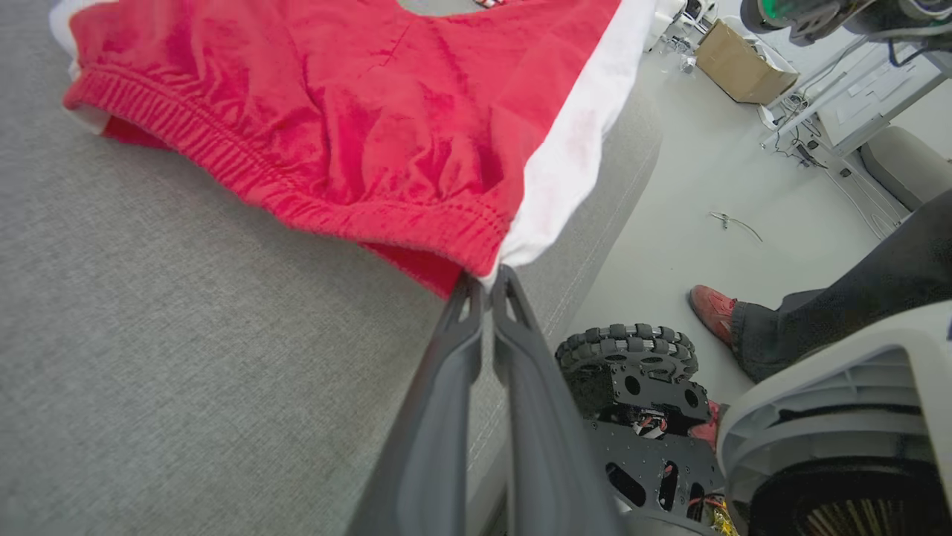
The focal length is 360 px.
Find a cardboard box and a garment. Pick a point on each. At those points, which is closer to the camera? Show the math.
Cardboard box: pixel (752, 80), depth ~ 182.5 cm
Garment: pixel (391, 123), depth ~ 17.4 cm
Comparison: 17.4 < 182.5
Answer: garment
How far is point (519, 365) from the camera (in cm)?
7.4
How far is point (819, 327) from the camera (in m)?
0.611
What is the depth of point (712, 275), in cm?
94.1
